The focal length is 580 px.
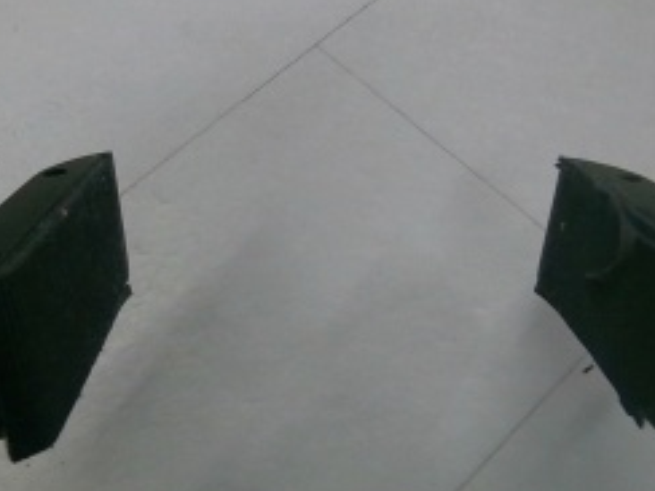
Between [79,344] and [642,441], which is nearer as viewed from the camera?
[79,344]

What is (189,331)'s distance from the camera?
119 mm

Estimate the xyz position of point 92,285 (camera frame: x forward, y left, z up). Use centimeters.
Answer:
(9.1, 3.8, -0.6)

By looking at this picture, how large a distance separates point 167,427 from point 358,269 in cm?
5.0

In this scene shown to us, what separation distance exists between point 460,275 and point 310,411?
0.136 feet

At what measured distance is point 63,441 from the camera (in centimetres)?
11.1

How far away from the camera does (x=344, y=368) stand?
115 millimetres

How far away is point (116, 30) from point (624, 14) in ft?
0.421

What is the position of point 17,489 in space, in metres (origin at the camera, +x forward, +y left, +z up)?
(0.108, 0.060, -0.047)

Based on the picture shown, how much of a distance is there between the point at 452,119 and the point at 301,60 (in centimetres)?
4.0

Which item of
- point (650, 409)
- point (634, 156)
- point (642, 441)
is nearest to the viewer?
point (650, 409)

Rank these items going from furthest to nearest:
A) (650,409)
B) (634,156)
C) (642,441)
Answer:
(634,156) > (642,441) > (650,409)

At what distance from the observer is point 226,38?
0.149m

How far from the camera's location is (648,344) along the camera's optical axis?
0.082 meters

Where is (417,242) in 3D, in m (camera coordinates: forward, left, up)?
(0.125, -0.019, 0.001)

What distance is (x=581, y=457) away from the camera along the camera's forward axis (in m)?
0.108

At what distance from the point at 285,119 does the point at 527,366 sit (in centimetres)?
7.6

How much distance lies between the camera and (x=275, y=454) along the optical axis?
109 mm

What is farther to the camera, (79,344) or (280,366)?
(280,366)

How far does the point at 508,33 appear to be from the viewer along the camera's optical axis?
14.5 cm

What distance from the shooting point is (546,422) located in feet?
0.361

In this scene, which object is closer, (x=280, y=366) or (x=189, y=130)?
(x=280, y=366)

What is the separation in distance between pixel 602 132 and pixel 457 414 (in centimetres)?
7.2
